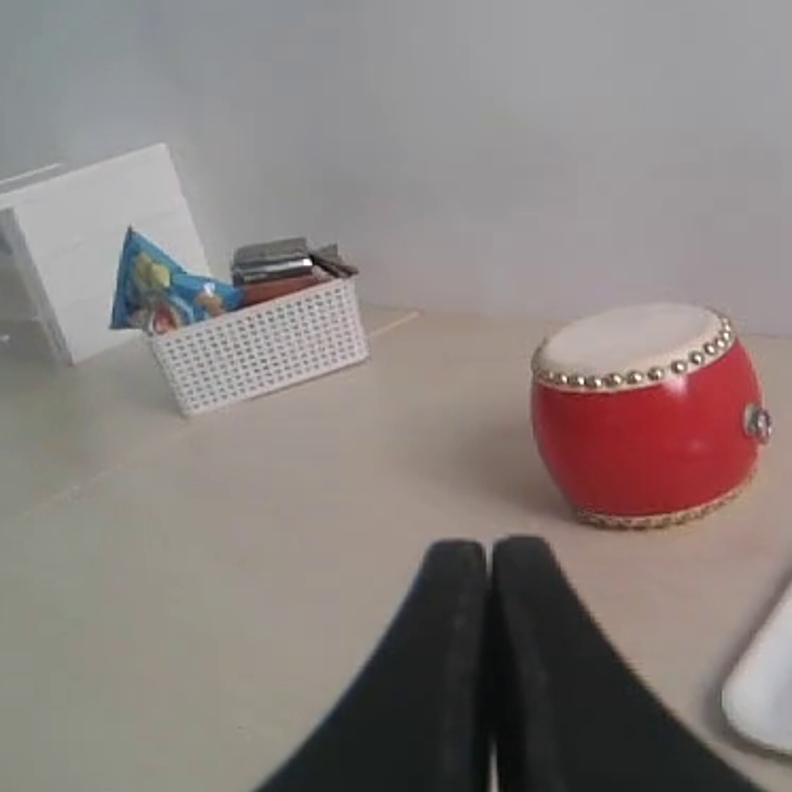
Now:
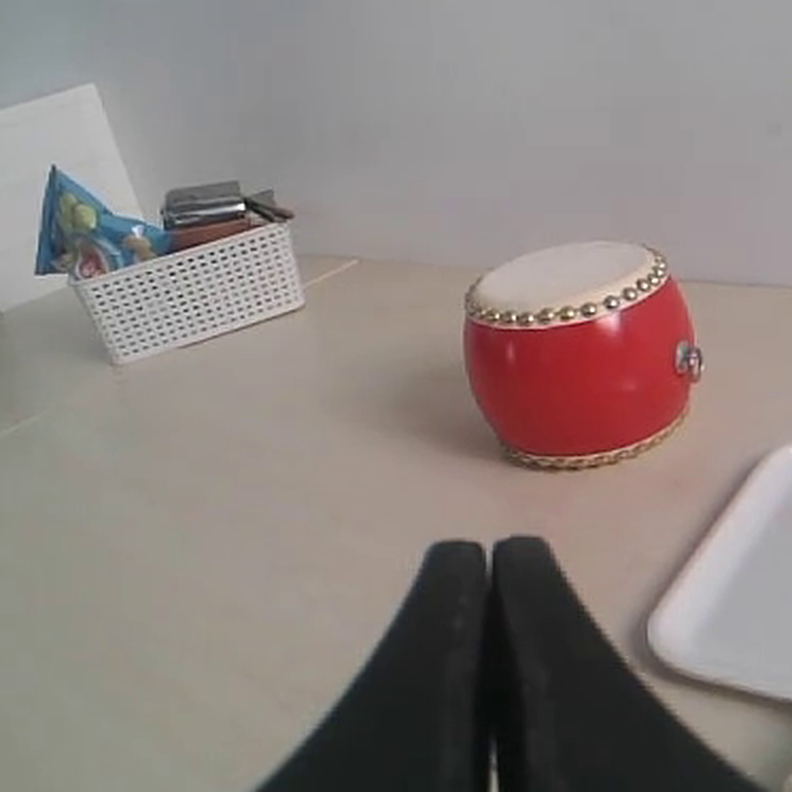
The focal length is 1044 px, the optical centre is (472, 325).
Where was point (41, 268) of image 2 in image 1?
[115, 323]
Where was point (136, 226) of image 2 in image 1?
[208, 283]
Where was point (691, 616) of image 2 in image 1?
[765, 684]
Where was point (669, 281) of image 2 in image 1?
[736, 344]
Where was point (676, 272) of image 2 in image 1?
[746, 331]
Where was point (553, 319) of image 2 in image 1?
[619, 383]
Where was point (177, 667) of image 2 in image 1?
[255, 726]
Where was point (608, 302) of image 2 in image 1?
[675, 366]
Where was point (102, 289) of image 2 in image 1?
[175, 344]
